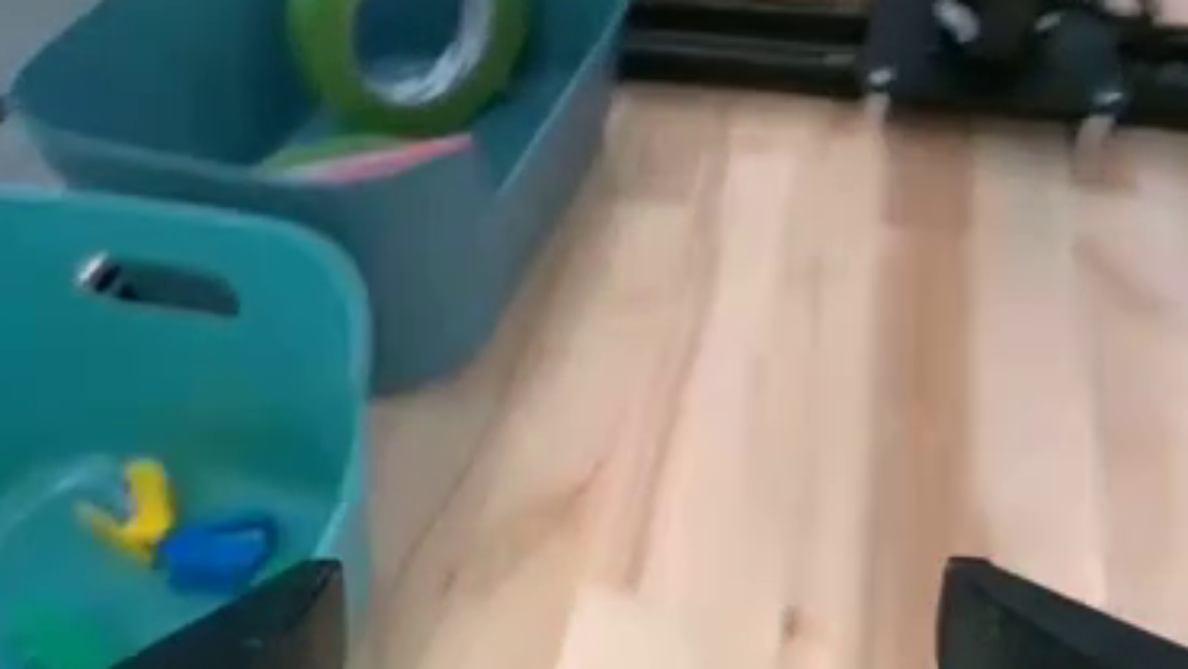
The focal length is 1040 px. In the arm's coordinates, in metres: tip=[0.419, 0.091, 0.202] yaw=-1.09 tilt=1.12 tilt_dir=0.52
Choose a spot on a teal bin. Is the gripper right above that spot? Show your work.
Teal bin: at (158, 97)
Where the gripper would land: below the picture
Offset right in the picture ≈ -0.193 m
Offset up in the picture ≈ 0.350 m
Picture right, in the arm's axes = (cos(yaw), sin(yaw)) = (cos(-1.09), sin(-1.09)) = (0.462, -0.887)
Picture up, in the arm's axes = (-sin(yaw), cos(yaw)) = (0.887, 0.462)
Move = offset right * picture right + offset up * picture up = -0.193 * (0.462, -0.887) + 0.350 * (0.887, 0.462) = (0.221, 0.333) m
Target = tip + move = (0.419, 0.091) + (0.221, 0.333) = (0.640, 0.424) m
Length of the move = sqrt(0.221^2 + 0.333^2) = 0.400 m
Lined up (within 0.02 m)? 0.400 >= 0.02, so no
